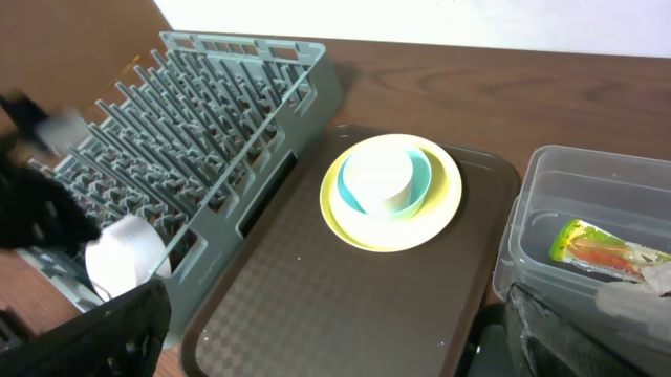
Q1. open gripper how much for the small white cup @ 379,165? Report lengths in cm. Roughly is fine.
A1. 7 centimeters

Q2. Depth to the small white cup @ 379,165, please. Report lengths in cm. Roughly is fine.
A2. 38 centimeters

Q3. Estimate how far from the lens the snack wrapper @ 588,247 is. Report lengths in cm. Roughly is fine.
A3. 33 centimeters

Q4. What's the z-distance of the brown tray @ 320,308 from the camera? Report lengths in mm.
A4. 398 millimeters

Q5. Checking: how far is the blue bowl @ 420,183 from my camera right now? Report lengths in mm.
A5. 400 millimeters

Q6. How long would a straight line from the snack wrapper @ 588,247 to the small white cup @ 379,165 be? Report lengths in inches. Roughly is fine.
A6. 9 inches

